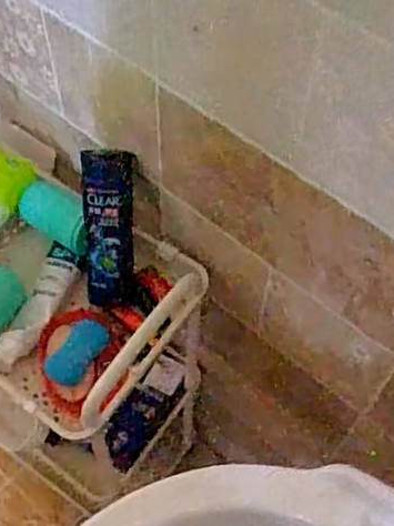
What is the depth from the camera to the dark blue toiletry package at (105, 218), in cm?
73.5
